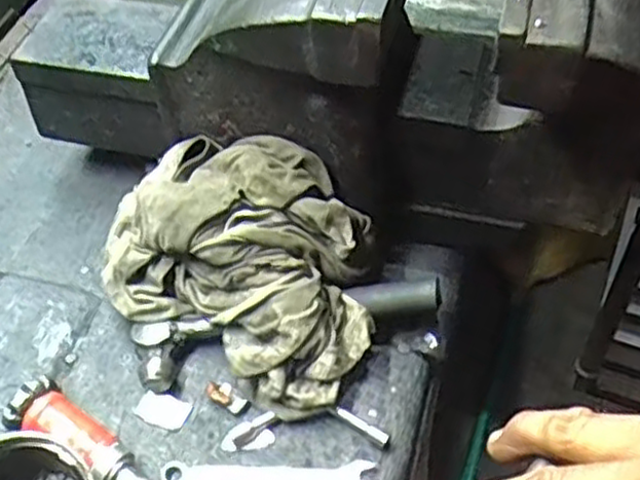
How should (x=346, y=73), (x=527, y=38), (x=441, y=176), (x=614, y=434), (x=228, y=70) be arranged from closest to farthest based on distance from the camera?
1. (x=614, y=434)
2. (x=527, y=38)
3. (x=346, y=73)
4. (x=228, y=70)
5. (x=441, y=176)

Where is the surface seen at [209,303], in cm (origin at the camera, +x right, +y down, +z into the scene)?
(-8.7, 5.0, 58.7)

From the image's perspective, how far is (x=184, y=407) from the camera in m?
0.594

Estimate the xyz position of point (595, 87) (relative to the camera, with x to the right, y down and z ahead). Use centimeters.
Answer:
(16.3, -9.0, 44.9)

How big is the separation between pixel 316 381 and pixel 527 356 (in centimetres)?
112.8

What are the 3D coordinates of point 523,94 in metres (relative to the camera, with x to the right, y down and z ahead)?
(0.123, -0.088, 0.458)

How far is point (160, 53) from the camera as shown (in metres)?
0.566

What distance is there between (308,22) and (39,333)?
366mm

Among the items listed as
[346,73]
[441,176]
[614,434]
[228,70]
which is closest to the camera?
[614,434]

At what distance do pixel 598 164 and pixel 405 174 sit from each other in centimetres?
14.9

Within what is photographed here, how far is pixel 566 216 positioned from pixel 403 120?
156mm

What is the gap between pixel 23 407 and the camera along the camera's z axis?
555 mm

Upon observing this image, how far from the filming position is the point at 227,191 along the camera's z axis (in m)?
0.562

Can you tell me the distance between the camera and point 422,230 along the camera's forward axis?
2.170 ft

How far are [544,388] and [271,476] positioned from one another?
1136mm

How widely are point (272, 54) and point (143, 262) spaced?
21.0 centimetres

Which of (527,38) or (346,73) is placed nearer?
(527,38)

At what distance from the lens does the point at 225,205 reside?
22.06 inches

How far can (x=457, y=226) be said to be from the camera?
649 mm

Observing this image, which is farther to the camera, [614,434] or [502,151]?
[502,151]

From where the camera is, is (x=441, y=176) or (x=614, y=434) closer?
(x=614, y=434)

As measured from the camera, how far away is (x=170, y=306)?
609 millimetres

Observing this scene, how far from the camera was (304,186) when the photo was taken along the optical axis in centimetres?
56.7
